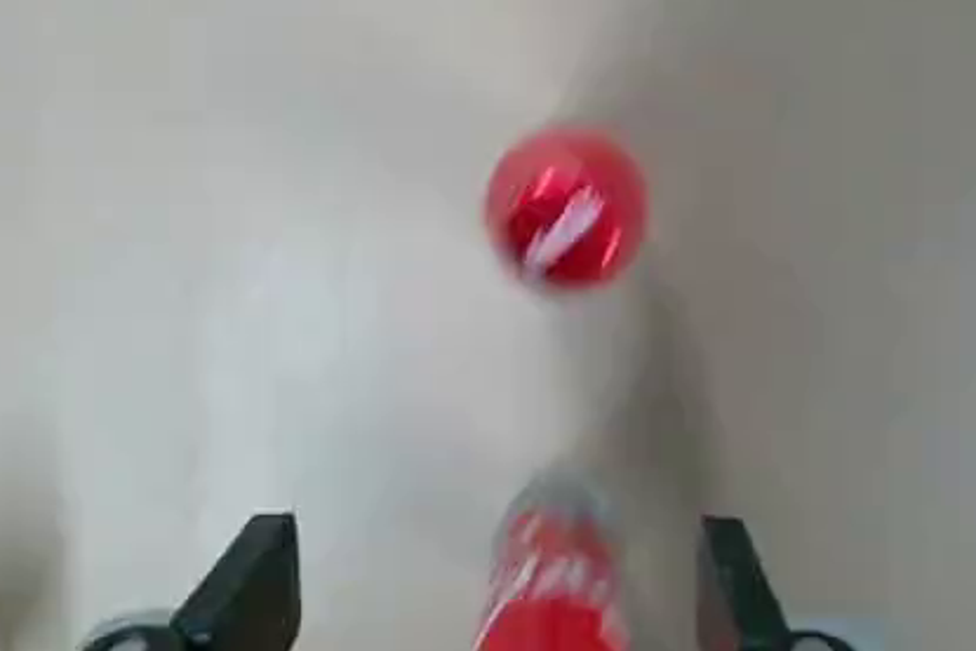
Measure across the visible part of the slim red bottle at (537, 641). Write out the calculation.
Real size: about 4.6 cm
Edge pixels: (478, 641), (624, 641)
Size in the image = 624 - 478 = 146 px
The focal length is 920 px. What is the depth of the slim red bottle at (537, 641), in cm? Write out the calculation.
Distance from the camera = focal length * real size / size in the image = 920 * 4.6 / 146 = 29.0 cm
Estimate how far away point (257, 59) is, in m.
0.39
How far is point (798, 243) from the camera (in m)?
0.39
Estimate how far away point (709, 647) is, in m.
0.14
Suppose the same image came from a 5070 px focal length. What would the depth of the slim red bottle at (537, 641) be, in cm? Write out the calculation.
Distance from the camera = focal length * real size / size in the image = 5070 * 4.6 / 146 = 159.7 cm
